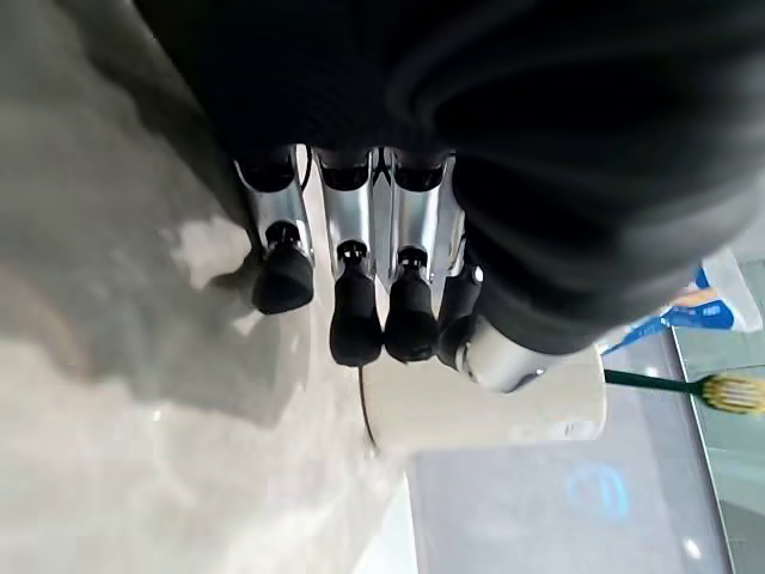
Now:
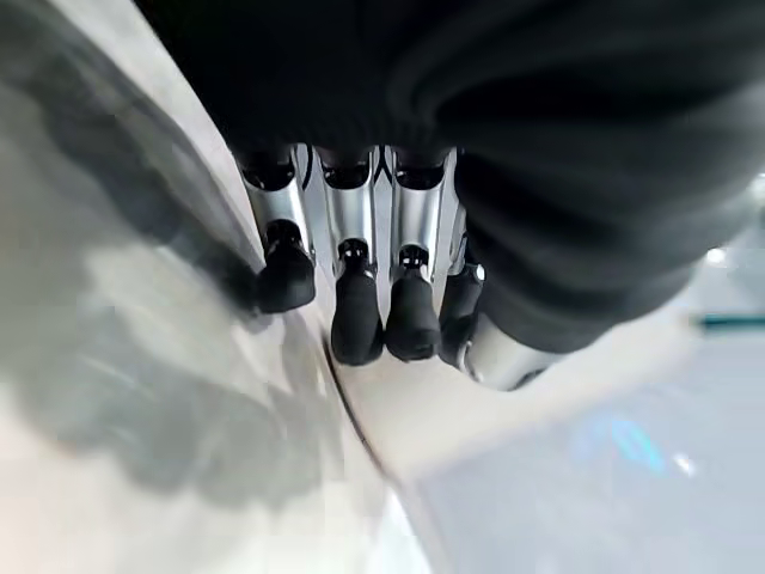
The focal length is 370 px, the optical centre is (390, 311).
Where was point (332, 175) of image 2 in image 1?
on the gripper
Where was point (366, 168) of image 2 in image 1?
on the gripper
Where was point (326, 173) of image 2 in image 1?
on the gripper
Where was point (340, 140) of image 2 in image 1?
on the gripper
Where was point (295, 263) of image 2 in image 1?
on the gripper
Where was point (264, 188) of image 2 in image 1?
on the gripper
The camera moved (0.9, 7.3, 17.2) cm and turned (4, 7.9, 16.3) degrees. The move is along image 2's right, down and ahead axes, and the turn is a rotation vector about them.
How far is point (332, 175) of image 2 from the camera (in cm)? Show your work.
Same point in image 1: it moves with the camera, so can't triangulate
Depth by eye ~ 11.6 cm
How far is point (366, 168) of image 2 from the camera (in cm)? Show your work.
Same point in image 1: it moves with the camera, so can't triangulate
Depth by eye ~ 11.7 cm
